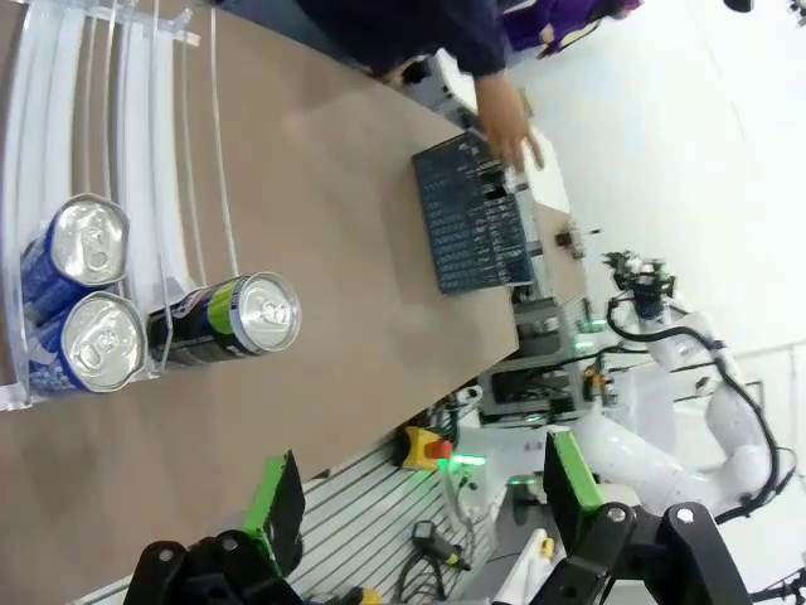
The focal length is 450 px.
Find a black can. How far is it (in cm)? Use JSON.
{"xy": [233, 314], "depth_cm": 27.4}
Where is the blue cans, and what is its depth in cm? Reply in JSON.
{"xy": [79, 291], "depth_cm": 19.5}
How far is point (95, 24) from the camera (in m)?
0.300
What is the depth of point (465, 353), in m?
0.899
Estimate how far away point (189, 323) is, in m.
0.302
